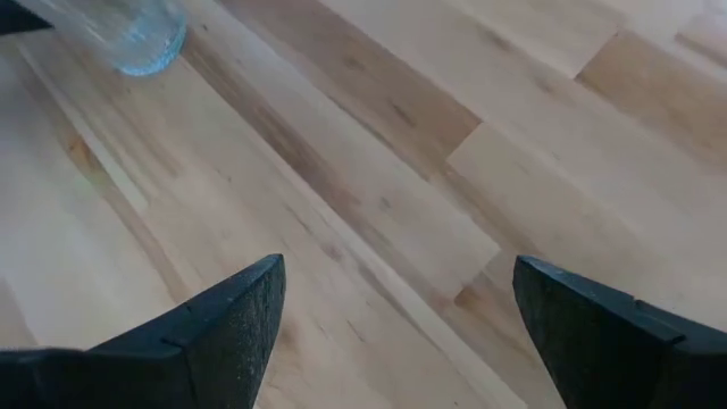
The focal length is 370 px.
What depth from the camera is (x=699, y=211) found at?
0.520 ft

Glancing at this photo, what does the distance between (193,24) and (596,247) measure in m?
0.283

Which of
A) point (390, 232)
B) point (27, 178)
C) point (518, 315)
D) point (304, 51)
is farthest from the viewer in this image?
point (27, 178)

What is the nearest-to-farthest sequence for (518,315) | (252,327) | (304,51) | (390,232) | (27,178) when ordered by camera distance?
(252,327)
(518,315)
(390,232)
(304,51)
(27,178)

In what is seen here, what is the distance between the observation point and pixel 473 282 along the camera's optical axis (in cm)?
17.3

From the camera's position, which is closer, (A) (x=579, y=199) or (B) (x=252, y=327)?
(B) (x=252, y=327)

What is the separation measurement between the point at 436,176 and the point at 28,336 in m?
0.263

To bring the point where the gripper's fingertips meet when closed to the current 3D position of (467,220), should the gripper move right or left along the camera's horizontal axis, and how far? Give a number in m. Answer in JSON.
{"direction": "right", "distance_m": 0.038}

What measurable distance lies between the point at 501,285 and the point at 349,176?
3.69 inches

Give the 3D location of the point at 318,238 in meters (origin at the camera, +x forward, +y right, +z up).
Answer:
(0.196, -0.026, -0.018)

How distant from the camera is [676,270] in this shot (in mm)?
155

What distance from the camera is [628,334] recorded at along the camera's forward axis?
6.6 centimetres

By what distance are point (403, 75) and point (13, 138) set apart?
0.957 feet

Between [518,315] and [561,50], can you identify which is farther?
[561,50]

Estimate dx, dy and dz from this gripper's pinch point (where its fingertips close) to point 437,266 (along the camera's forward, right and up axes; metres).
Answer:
(0.069, 0.023, -0.011)

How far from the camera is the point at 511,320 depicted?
0.541 feet

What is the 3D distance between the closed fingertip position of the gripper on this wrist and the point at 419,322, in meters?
0.076

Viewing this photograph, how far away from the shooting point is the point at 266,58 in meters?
0.234

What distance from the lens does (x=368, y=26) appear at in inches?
8.72

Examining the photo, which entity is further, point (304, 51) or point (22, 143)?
point (22, 143)

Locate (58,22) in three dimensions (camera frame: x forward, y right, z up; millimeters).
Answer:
(231, -196, 115)

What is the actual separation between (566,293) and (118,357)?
8.4 cm

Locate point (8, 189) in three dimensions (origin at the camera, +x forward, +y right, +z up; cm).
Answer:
(26.0, -25.5, 1.1)

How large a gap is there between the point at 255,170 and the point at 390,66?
3.88 inches

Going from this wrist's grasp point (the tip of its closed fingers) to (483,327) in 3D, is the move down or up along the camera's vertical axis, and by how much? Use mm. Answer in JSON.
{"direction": "down", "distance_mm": 37}

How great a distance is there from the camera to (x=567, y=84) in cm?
18.5

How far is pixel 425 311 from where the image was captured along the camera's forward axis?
0.573 feet
